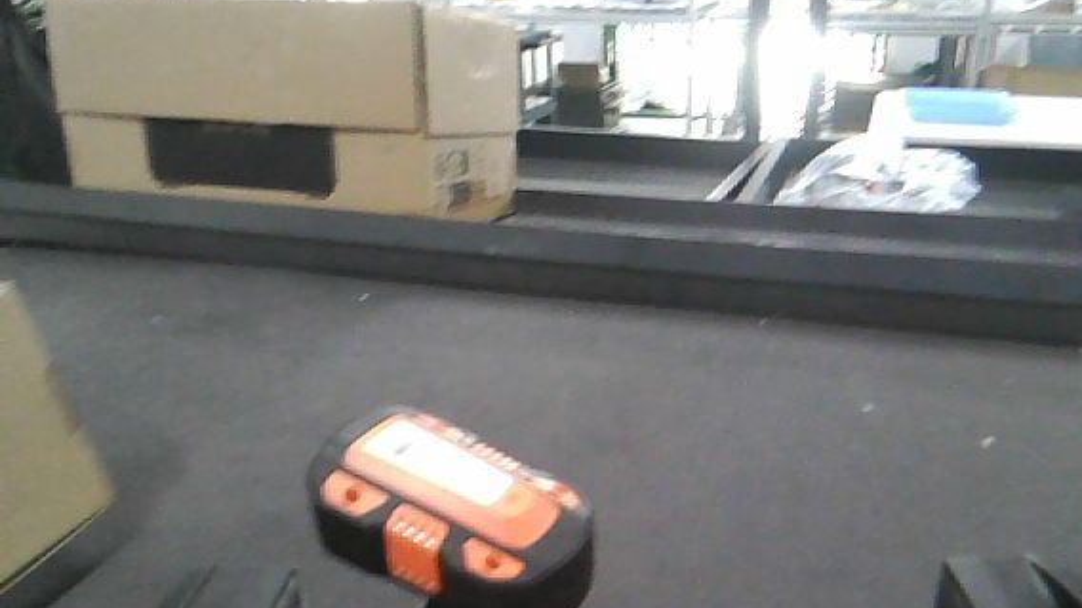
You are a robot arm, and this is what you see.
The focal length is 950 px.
<question>Does the width of the dark printed panel at (242, 157) exceed 100 millimetres? Answer in JSON.</question>
<answer>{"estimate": false}</answer>
<question>For this image, determine the depth of the crumpled plastic bag at (877, 172). Measure in millimetres. Answer in JSON.</question>
<answer>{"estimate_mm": 1562}</answer>
<question>From the camera's point of view, is the raised dark ledge at (762, 267) or the dark printed panel at (242, 157) farther away? Answer in JSON.</question>
<answer>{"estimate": "dark printed panel"}</answer>
<question>how far the scanner gun at (479, 593) from the raised dark ledge at (762, 267)
Measure in millimetres. Answer in JSON.</question>
<answer>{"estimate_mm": 655}</answer>
